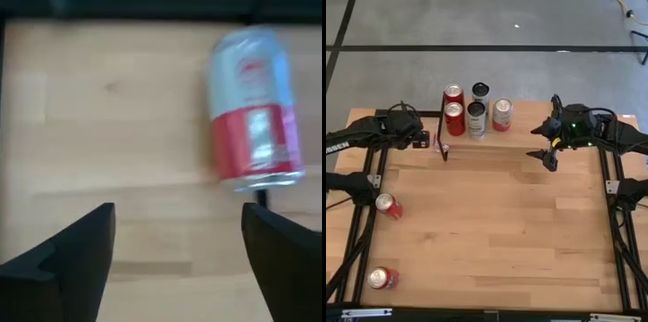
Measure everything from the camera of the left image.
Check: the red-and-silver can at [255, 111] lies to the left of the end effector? No
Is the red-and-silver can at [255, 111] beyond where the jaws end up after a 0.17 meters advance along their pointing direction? No
